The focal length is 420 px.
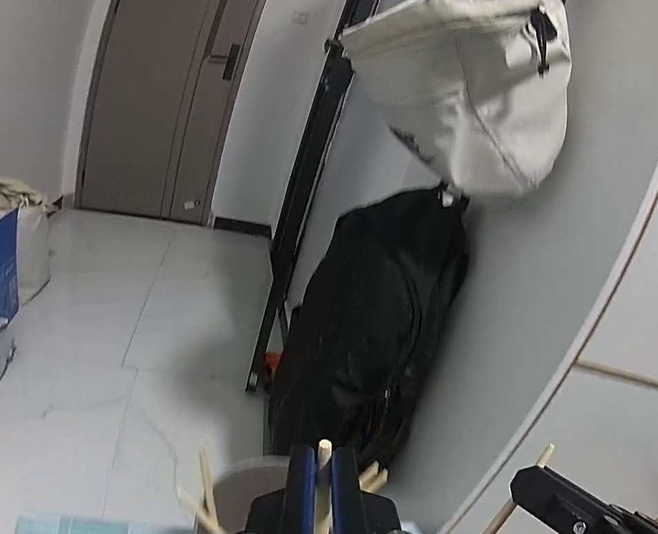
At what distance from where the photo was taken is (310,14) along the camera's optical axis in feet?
6.940

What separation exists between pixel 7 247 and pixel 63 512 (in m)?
0.850

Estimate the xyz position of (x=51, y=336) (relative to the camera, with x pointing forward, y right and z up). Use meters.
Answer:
(1.157, -0.903, -0.182)

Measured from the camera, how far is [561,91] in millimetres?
356

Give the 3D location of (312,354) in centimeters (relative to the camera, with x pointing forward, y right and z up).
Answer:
(60.3, -2.4, -12.6)

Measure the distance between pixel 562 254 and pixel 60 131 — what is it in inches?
95.69

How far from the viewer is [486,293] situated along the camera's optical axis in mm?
489

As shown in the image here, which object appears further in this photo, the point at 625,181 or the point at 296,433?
the point at 296,433

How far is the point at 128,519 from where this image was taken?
0.699 meters

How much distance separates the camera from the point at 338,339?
530 mm

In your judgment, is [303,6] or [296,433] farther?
[303,6]

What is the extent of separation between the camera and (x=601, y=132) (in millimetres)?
343

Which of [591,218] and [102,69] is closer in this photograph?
[591,218]

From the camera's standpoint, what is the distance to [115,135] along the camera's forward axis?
2170 millimetres

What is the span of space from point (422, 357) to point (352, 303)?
11.0 centimetres

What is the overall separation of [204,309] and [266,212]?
1.090m

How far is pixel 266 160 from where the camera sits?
2.430 metres
